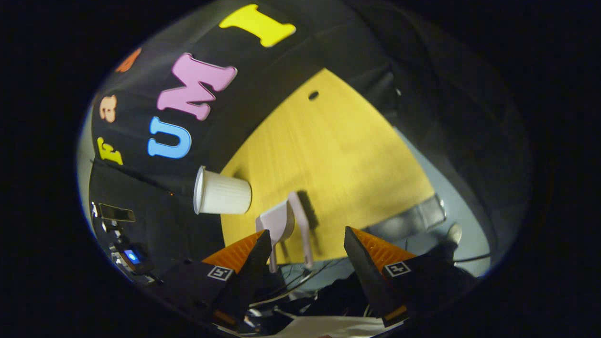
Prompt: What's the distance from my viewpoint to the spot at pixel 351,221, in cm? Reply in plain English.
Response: 35.0 cm.

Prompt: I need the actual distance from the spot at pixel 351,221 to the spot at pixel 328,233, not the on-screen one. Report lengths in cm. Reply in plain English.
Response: I get 7.8 cm.

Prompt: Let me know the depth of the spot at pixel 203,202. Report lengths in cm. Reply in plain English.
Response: Depth: 52.5 cm.

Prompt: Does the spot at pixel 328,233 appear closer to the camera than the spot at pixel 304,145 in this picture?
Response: Yep.

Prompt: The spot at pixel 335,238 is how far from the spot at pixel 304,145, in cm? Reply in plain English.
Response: Roughly 36.0 cm.

